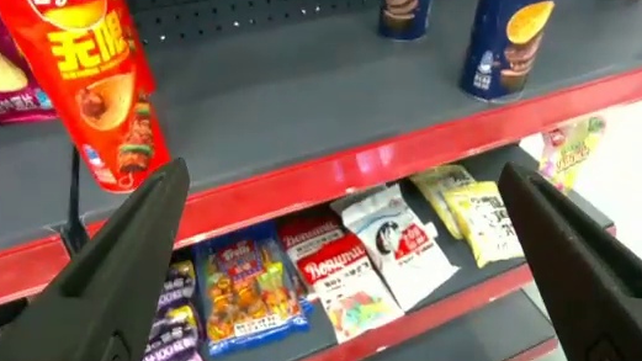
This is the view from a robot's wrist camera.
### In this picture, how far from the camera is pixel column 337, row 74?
~46.3 cm

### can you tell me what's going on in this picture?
two dark gripper fingers reach toward grey shelves with red edges that hold colorful snack bags and a couple of dark blue cans.

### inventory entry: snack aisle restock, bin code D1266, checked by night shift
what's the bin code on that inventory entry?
the bin code is D1266.

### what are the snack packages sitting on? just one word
shelves

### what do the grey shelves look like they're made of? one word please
metal

